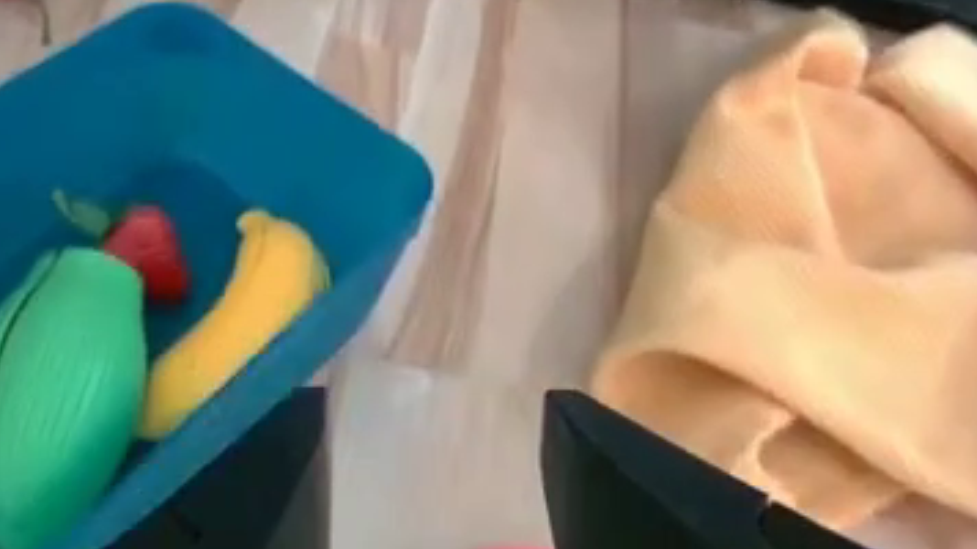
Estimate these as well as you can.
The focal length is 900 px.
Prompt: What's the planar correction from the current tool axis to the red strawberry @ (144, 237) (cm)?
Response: 8.7 cm to the left and 3.8 cm down

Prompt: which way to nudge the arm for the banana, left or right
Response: left

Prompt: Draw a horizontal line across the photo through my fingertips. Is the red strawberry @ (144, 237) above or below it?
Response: above

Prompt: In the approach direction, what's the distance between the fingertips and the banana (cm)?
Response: 17.7 cm

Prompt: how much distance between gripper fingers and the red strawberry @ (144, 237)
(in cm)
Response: 21.0 cm

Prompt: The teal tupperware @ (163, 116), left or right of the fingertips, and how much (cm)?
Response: 9.3 cm to the left

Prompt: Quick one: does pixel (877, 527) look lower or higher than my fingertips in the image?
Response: lower

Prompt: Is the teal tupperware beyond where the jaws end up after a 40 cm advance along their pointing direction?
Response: no

